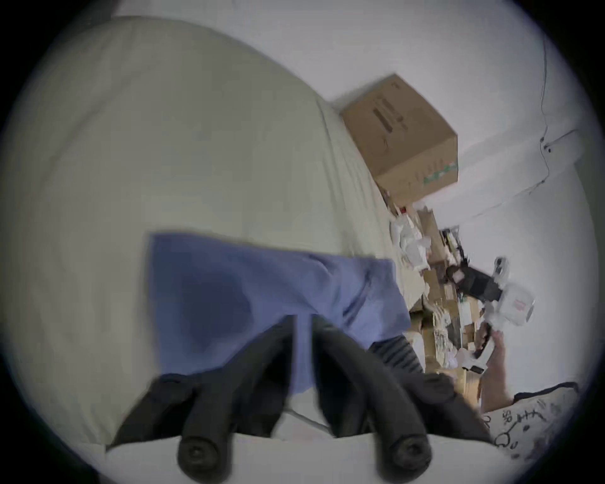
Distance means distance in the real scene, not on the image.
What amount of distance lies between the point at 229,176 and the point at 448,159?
1049mm

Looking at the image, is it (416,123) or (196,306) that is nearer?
(196,306)

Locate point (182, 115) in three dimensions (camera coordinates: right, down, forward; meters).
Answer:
(-0.163, -0.173, 0.166)

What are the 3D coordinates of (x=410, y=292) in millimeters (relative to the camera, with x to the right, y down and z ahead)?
(449, 208, 642)

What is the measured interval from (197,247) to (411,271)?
0.894 metres

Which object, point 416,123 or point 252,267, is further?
point 416,123

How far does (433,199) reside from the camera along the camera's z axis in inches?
77.77

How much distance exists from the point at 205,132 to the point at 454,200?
3.038 meters

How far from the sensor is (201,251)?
141 mm

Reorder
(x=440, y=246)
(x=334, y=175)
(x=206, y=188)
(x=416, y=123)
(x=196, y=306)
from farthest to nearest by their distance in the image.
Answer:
(x=440, y=246) → (x=416, y=123) → (x=334, y=175) → (x=206, y=188) → (x=196, y=306)

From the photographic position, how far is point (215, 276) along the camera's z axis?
0.458 ft

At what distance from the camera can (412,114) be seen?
659mm

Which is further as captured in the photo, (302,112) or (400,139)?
(400,139)

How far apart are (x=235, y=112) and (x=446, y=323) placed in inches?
65.52

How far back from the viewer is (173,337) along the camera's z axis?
0.100 m

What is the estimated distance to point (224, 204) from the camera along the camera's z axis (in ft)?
0.591

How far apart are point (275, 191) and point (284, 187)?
0.025 metres

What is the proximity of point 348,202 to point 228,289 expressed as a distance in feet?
1.195

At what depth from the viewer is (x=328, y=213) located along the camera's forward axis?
33.5 centimetres

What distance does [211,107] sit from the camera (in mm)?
208

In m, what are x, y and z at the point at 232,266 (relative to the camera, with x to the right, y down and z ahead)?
(-0.065, 0.021, 0.156)

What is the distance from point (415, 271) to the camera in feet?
2.753

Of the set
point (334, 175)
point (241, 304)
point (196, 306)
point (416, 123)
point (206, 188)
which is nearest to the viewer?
point (196, 306)
